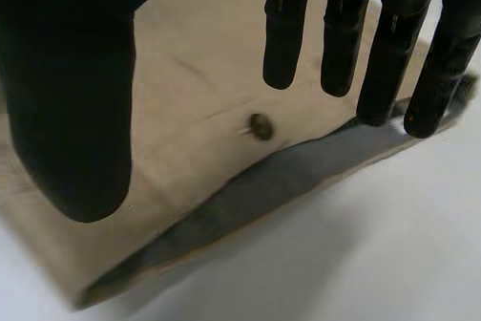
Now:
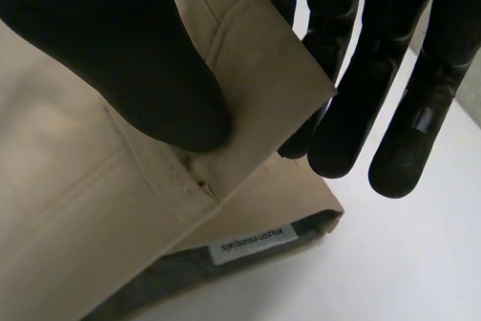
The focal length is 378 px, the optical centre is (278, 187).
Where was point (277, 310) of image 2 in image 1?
[445, 272]
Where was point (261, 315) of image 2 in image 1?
[433, 279]
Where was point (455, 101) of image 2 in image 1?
out of view
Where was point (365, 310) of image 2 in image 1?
out of view
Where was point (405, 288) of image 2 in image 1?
out of view
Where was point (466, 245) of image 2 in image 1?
out of view
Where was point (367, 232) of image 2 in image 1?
out of view
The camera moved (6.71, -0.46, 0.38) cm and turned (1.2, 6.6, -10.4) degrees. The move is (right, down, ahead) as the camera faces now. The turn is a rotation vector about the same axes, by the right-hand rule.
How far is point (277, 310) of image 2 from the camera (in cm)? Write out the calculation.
Same point in image 1: (445, 272)
Lens distortion: small
With the camera's turn undone = (445, 272) rotated by (-1.2, -6.6, 10.4) degrees = (378, 301)
Parallax in x = 378 - 277 = 101 px
Pixels from centre = 378 - 278 = 100 px
Depth = (focal length × move right - pixels from centre × move ahead) / parallax = (378 × 6.71 - 100 × 0.38) / 101 = (2536.38 - 38) / 101 = 2498.38 / 101 = 24.7 cm
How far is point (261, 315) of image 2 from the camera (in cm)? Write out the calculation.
Same point in image 1: (433, 279)
Lens distortion: small
With the camera's turn undone = (433, 279) rotated by (-1.2, -6.6, 10.4) degrees = (366, 306)
Parallax in x = 366 - 261 = 105 px
Pixels from centre = 366 - 278 = 88 px
Depth = (focal length × move right - pixels from centre × move ahead) / parallax = (378 × 6.71 - 88 × 0.38) / 105 = (2536.38 - 33.44) / 105 = 2502.94 / 105 = 23.8 cm
